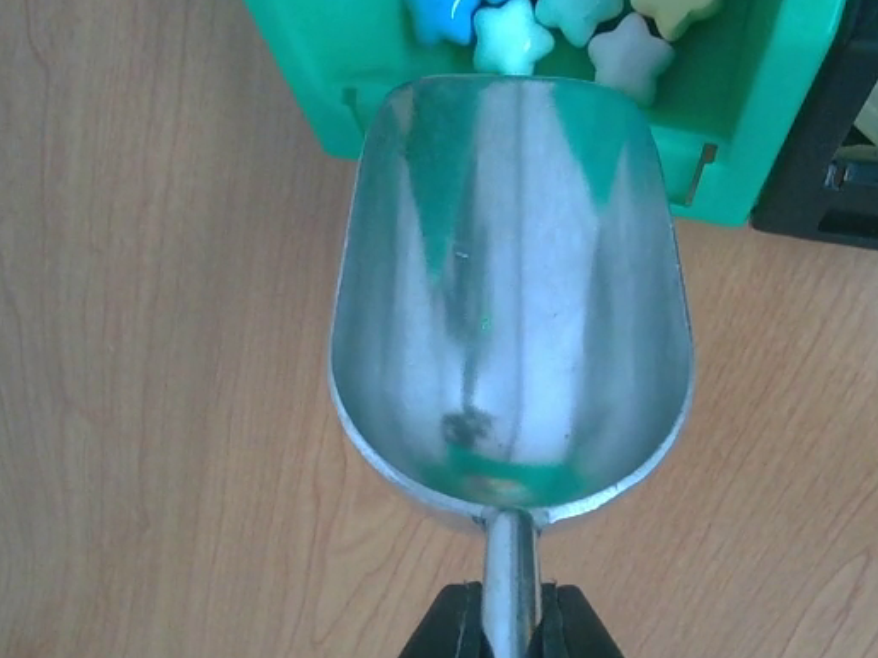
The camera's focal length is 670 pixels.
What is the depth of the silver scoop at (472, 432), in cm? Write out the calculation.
Real size ≈ 5.0 cm
Edges: (348, 432), (677, 432)
Size in pixels = 677 − 348 = 329 px
Depth = focal length × real size / size in pixels = 670 × 5.0 / 329 = 10.2 cm
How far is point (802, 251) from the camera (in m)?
0.203
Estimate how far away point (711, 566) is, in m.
0.245
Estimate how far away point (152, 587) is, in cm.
31.5
